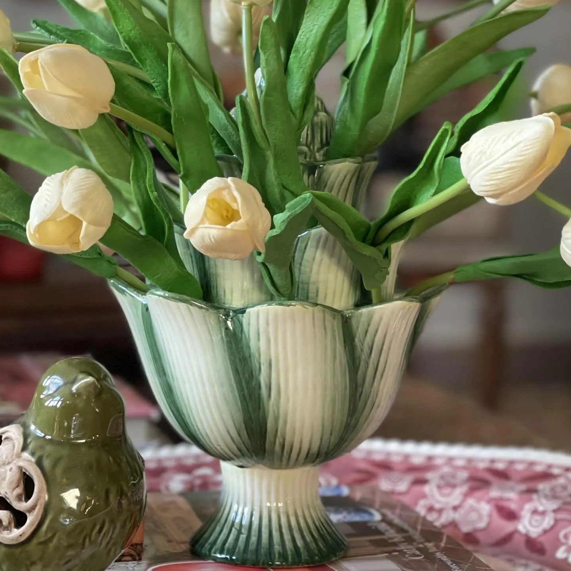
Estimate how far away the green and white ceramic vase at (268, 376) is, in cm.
57.9
